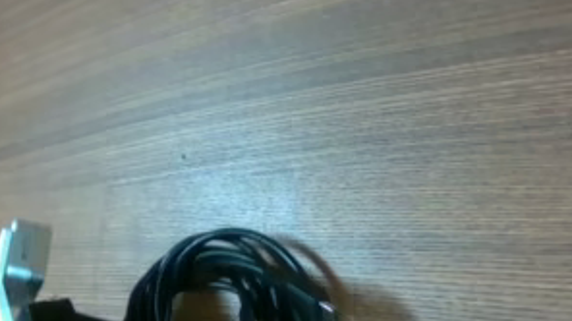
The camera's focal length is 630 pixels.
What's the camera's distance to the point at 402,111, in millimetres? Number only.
359
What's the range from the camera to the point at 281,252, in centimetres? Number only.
37.1
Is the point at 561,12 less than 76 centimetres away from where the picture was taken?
yes
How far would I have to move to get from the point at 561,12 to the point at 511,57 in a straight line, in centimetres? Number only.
3.0
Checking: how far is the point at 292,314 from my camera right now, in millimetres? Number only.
346
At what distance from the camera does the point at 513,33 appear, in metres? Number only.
0.338
